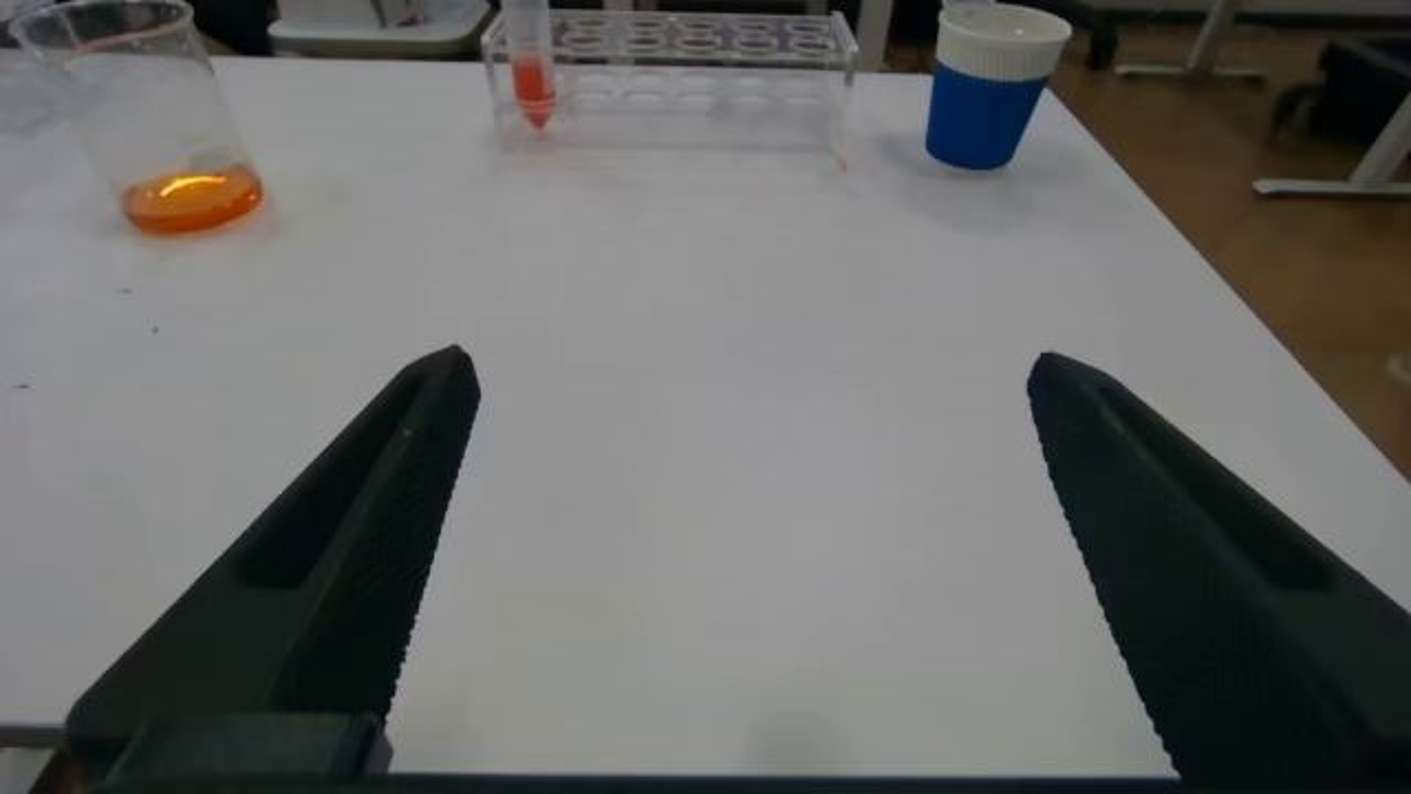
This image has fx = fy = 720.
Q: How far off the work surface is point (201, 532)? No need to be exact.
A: 0 centimetres
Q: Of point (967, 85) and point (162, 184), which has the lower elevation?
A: Point (162, 184)
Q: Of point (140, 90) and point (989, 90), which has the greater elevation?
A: Point (140, 90)
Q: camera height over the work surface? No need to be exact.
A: 23 centimetres
